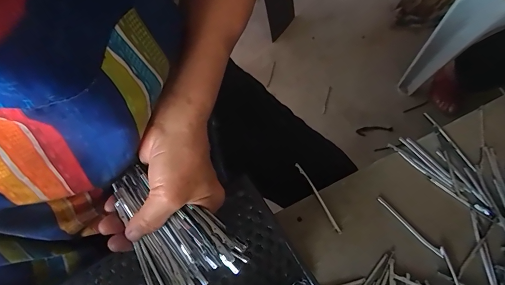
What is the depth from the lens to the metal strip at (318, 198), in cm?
42.5
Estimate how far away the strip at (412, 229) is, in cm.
41.7
